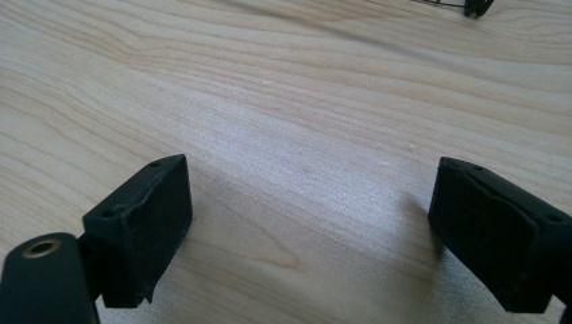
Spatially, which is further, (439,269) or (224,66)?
(224,66)

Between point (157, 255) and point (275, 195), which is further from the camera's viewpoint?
point (275, 195)

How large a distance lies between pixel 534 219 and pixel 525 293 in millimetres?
17

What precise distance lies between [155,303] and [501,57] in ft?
0.57

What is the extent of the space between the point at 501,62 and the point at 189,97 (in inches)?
5.55

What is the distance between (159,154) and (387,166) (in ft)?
0.28

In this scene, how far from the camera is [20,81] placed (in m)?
0.13

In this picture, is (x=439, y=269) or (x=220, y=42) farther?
(x=220, y=42)

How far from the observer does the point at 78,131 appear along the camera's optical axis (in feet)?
0.38

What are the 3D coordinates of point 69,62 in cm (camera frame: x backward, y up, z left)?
(-13.3, 4.5, 9.9)

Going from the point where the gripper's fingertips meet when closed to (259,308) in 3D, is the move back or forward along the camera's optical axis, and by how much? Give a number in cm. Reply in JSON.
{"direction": "back", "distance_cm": 2.3}

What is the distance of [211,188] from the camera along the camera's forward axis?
0.11 m

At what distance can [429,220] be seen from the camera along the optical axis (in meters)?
0.10

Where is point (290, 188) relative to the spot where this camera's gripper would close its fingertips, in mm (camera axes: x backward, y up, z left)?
(6, -3, 7)

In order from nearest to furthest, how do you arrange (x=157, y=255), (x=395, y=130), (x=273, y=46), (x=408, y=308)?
(x=157, y=255), (x=408, y=308), (x=395, y=130), (x=273, y=46)

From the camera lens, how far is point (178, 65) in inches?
5.21

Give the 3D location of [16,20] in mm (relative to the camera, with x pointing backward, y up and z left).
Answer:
(-146, 70, 134)

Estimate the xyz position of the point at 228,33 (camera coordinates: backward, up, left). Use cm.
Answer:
(-14.1, 6.2, 2.7)

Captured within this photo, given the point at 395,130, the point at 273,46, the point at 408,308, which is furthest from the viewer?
the point at 273,46

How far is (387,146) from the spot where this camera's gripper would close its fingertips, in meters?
0.03

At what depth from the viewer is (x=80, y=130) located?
0.12 meters

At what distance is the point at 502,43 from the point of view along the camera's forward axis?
0.14 metres

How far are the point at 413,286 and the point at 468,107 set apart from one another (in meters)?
0.08

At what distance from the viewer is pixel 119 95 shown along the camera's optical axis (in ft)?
0.41

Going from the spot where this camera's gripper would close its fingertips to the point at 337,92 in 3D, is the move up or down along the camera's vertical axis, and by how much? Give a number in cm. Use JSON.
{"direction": "up", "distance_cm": 3.6}

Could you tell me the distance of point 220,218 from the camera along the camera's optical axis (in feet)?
0.33

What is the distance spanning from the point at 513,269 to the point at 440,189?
27 mm
